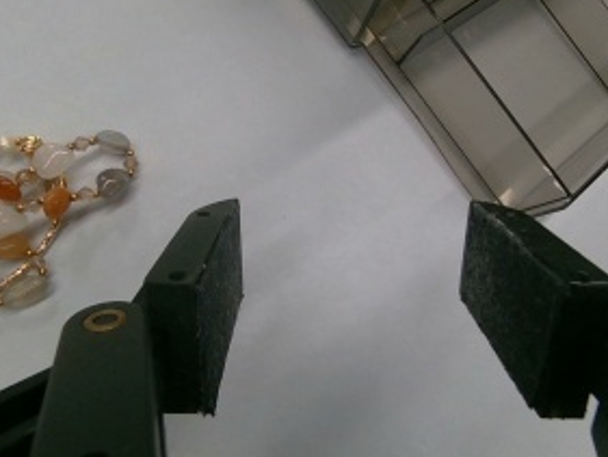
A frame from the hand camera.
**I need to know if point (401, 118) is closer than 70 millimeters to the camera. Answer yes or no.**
no

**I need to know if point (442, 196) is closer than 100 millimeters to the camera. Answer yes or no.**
no

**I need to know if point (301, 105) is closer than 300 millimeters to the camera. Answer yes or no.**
yes

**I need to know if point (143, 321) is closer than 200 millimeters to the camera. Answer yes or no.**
yes

